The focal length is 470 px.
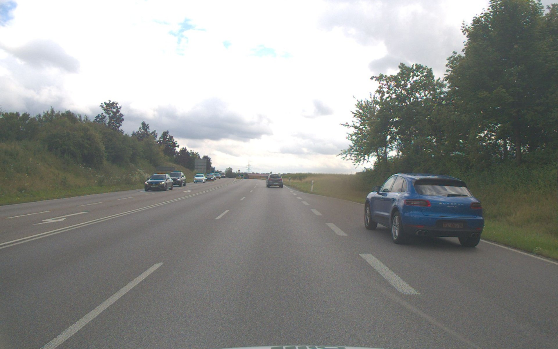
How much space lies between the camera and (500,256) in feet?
31.1

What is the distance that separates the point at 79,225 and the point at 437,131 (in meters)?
24.8

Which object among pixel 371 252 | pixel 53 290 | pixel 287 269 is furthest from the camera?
pixel 371 252

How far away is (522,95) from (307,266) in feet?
68.5

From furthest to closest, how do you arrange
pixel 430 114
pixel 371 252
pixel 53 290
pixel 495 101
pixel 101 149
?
pixel 101 149 > pixel 430 114 > pixel 495 101 > pixel 371 252 > pixel 53 290

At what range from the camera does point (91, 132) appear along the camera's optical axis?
156 ft

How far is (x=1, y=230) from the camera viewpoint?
1274 cm

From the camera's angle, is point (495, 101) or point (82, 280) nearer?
point (82, 280)

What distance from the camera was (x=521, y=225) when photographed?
56.0 ft

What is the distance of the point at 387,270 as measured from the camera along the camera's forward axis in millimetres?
7661

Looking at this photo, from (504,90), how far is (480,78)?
1.51 metres

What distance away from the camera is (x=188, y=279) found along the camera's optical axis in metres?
6.74

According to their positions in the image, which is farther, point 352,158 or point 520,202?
point 352,158

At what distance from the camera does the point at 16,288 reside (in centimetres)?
628

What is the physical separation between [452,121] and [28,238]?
25.6m

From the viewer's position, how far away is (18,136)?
47.3 meters

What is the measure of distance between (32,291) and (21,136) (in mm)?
48013

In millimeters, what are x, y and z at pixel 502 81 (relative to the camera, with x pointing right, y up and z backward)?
(10889, 4261, -23400)

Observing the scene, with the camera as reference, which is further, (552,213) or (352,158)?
(352,158)

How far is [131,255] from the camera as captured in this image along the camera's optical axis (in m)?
8.78

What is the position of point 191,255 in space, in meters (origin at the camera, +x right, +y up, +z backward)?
(-1.74, -1.50, -8.81)

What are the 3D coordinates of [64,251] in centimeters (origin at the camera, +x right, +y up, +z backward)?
(-429, -149, -919)

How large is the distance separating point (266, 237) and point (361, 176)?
99.6 feet
